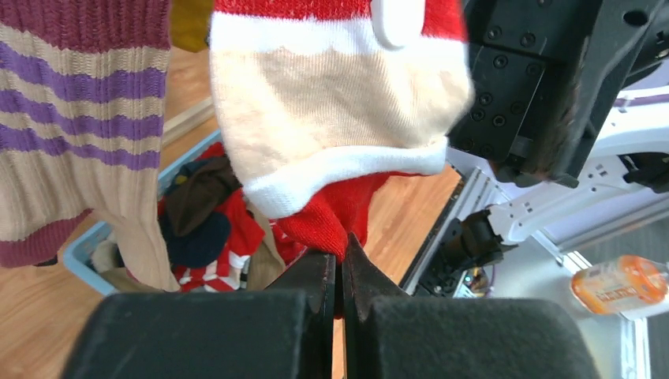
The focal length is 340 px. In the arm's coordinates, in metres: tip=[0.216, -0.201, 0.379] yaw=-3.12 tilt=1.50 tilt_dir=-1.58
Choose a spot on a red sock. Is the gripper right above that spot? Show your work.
Red sock: at (339, 103)
Where the gripper would land: (338, 235)
Error right in the picture ≈ -0.026 m
Error up in the picture ≈ 0.008 m
Picture right, in the arm's axes = (cos(yaw), sin(yaw)) = (cos(-3.12), sin(-3.12)) = (-1.000, -0.022)
Picture up, in the arm's axes = (-sin(yaw), cos(yaw)) = (0.022, -1.000)
Move = error right × picture right + error up × picture up = -0.026 × (-1.000, -0.022) + 0.008 × (0.022, -1.000) = (0.026, -0.007) m
New position = tip + move = (0.216, -0.201) + (0.026, -0.007) = (0.242, -0.208) m
Length of the move = √(0.026² + (-0.007)²) = 0.027 m
Lined up (within 0.02 m)? 0.027 ≥ 0.02, so no
